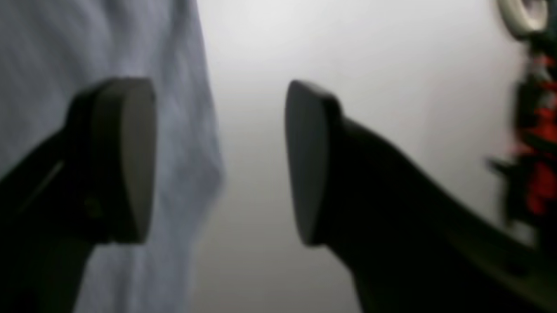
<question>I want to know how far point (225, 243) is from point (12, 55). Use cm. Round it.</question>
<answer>17 cm.</answer>
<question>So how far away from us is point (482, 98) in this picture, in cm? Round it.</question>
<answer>56 cm.</answer>
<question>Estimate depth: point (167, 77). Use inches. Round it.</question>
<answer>9 in.</answer>
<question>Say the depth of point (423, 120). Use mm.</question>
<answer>446 mm.</answer>
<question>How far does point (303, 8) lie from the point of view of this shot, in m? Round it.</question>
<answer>0.33 m.</answer>
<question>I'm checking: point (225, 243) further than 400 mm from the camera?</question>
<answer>No.</answer>
